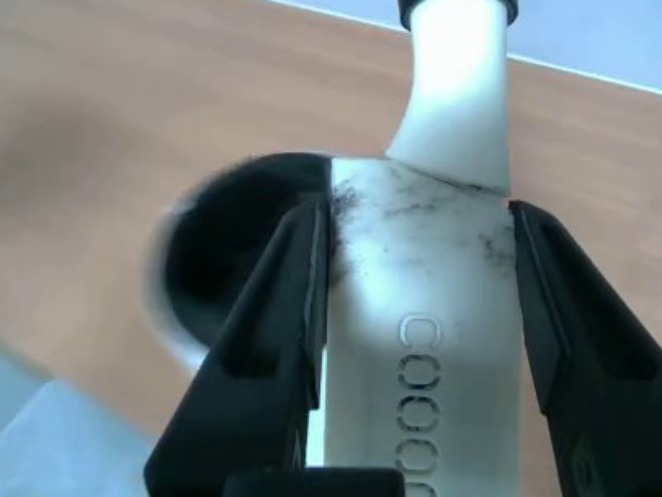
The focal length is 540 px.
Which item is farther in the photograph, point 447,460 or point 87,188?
point 87,188

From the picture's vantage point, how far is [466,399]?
0.390 ft

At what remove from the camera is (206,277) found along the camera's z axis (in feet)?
1.07

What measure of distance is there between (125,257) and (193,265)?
31.1 cm

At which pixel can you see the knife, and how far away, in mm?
(422, 314), 121 mm

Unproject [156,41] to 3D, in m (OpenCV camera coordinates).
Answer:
(-0.279, -0.333, 0.873)

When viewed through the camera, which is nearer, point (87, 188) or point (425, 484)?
point (425, 484)

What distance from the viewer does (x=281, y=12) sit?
82.7cm

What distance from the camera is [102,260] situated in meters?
0.61

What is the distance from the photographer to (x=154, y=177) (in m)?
0.68

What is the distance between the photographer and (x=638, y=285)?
48.8cm

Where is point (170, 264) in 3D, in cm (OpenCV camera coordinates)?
(-9.3, 0.9, 32.4)

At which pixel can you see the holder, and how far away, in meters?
(223,265), 0.330 meters

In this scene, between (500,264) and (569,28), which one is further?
(569,28)

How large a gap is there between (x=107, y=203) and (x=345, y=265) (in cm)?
60.3

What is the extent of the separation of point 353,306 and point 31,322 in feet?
1.77

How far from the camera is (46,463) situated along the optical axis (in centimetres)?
135.0

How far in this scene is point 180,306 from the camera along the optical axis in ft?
1.03

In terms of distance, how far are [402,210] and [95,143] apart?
0.71m
